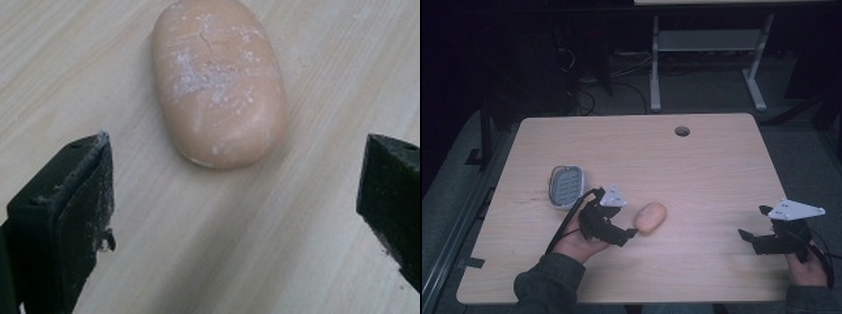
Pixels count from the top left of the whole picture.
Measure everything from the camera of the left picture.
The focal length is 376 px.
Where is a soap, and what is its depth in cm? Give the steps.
Location: (218, 78)
Edge pixels: (157, 95), (278, 68)
Span in the image = sqrt((278 - 157)^2 + (95 - 68)^2) = 124 px
Physical span: about 5.6 cm
Distance = focal length * physical span / span in the image = 376 * 5.6 / 124 = 17.0 cm
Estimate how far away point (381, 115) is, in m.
0.18
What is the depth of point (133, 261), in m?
0.16
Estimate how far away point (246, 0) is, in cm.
21.5
